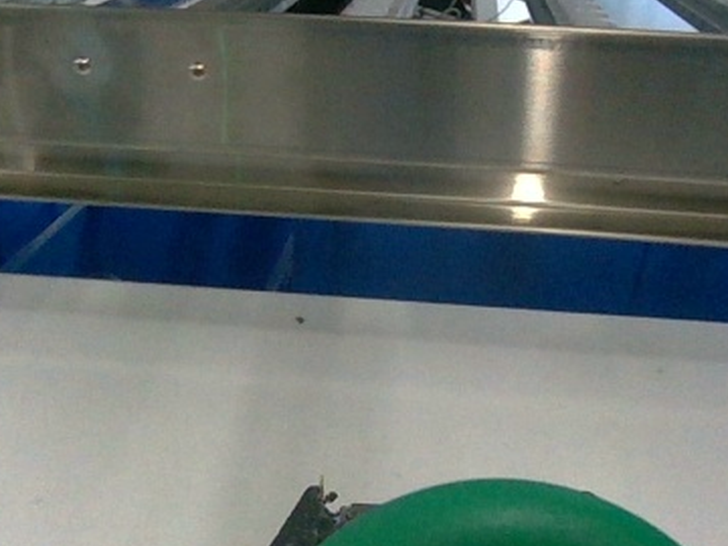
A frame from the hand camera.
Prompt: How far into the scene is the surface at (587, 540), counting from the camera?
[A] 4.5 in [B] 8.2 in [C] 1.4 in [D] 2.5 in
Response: D

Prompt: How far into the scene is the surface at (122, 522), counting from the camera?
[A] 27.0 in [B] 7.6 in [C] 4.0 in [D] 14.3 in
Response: D

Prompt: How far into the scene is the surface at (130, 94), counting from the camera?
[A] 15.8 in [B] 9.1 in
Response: A

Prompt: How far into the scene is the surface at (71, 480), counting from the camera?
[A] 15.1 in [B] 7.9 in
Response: A

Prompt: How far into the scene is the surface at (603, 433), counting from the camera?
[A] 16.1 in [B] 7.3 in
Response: A

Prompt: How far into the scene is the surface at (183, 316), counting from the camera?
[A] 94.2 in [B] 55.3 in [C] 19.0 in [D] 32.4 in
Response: C

